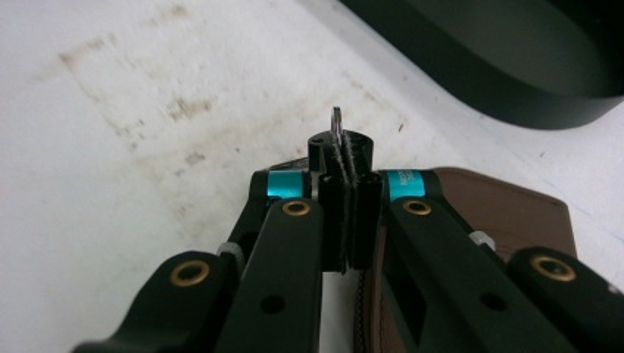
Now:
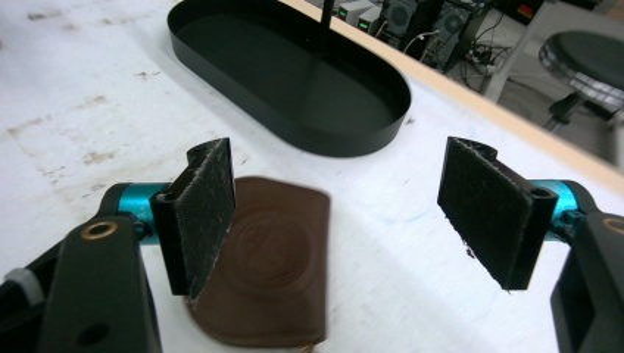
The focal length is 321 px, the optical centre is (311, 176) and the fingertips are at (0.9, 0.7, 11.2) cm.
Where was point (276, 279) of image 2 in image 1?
out of view
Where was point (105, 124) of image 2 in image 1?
[191, 52]
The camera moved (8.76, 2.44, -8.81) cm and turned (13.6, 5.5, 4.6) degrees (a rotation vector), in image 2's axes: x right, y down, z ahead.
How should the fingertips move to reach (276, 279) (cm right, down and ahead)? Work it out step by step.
Same point in image 1: out of view, so can't triangulate
Depth ≈ 18.0 cm
Right of the camera = (x − centre x) × depth ÷ focal length = (276 − 311) × 18.0 ÷ 321 = -2.0 cm
Down from the camera = (y − centre y) × depth ÷ focal length = (279 − 176) × 18.0 ÷ 321 = 5.8 cm
Offset = (right, down, depth) − fingertips = (-2.0, 5.8, 18.0) − (0.9, 0.7, 11.2) = (-2.9, 5.1, 6.8) cm
Between the fingers? no
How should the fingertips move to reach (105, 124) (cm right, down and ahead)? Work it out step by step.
Same point in image 1: (191, 52)
Lens distortion: small
With the camera's turn undone = (191, 52) rotated by (-13.6, -5.5, -4.6) degrees = (156, 141)
Parallax in x = 156 − 105 = 51 px
Pixels from centre = 156 − 311 = -155 px
Depth = (focal length × move right − pixels from centre × move ahead) ÷ parallax = (321 × 8.76 − (-155) × (-8.81)) ÷ 51 = (2811.96 − 1365.55) ÷ 51 = 1446.41 ÷ 51 = 28.4 cm
Right of the camera ≈ -18.4 cm
Down from the camera ≈ -4.6 cm
Offset = (right, down, depth) − fingertips = (-18.4, -4.6, 28.4) − (0.9, 0.7, 11.2) = (-19.3, -5.3, 17.2) cm
Between the fingers? no
